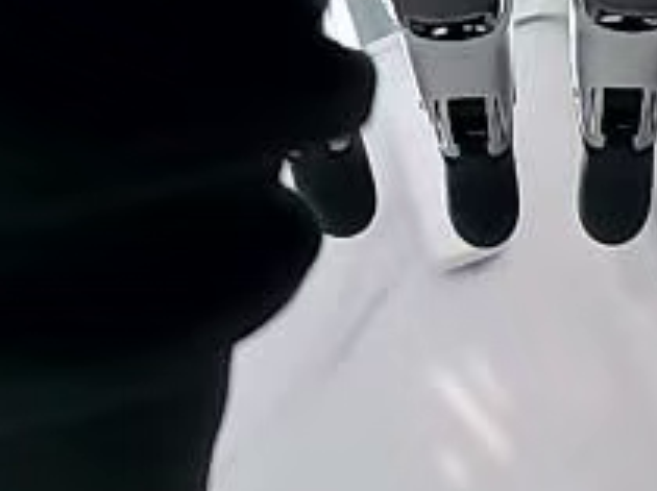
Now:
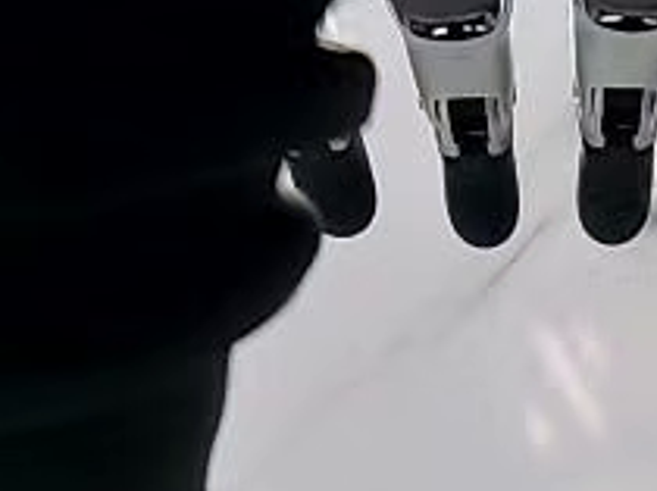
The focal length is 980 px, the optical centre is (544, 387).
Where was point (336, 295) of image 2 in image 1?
hidden
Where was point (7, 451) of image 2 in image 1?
on the gripper
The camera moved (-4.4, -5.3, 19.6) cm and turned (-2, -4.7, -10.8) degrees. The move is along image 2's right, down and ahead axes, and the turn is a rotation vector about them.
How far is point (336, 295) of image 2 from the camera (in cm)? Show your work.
Match in image 1: hidden, so can't triangulate
Depth ≈ 77.4 cm
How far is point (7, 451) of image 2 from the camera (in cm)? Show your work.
Match in image 1: it moves with the camera, so can't triangulate
Depth ≈ 5.4 cm
